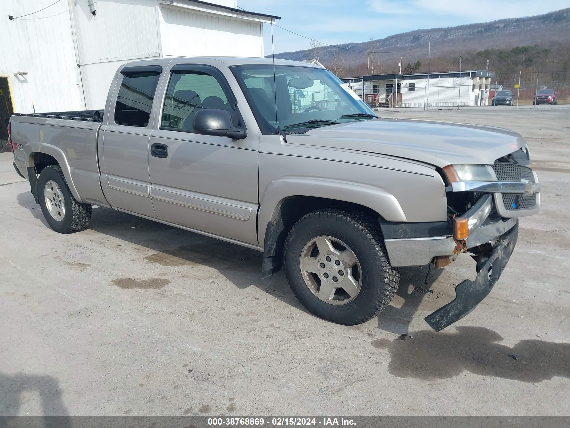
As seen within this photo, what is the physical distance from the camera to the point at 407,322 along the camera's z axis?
3.70 metres

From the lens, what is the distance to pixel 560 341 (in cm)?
334

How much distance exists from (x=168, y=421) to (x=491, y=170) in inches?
98.5

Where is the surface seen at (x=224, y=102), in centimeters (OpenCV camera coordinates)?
(-52, -96, 407)

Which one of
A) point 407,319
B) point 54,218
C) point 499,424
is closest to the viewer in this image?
point 499,424

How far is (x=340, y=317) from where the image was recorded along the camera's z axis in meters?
3.55

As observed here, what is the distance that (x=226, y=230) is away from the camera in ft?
13.7

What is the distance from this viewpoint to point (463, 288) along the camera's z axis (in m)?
3.05

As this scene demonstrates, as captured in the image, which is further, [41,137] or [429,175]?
[41,137]

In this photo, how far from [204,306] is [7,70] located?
15804mm

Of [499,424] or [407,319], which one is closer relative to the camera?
[499,424]

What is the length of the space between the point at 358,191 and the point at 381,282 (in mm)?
651

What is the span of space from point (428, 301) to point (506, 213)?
1.16 m

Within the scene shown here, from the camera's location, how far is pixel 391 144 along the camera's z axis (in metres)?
3.23

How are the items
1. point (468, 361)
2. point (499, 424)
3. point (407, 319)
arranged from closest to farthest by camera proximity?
point (499, 424)
point (468, 361)
point (407, 319)

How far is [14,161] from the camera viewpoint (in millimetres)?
6605

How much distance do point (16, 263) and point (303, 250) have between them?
3447 millimetres

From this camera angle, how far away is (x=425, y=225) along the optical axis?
3.08 metres

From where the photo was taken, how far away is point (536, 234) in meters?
5.68

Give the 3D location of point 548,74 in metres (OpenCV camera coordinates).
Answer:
(34.19, -18.12, 61.22)

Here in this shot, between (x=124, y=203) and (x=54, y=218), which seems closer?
(x=124, y=203)

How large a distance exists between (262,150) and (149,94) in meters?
1.67

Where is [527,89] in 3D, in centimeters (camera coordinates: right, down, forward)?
(2929, -1504, 5684)
